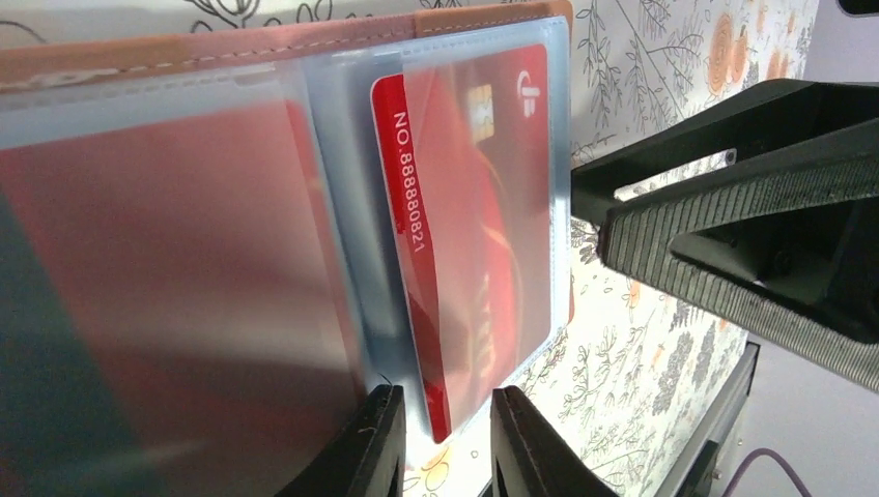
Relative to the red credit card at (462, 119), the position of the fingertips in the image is lower.
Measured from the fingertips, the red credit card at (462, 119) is 60 mm away.
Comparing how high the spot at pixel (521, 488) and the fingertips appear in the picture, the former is lower.
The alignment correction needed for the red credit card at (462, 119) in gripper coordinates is 2 mm to the right and 57 mm up.
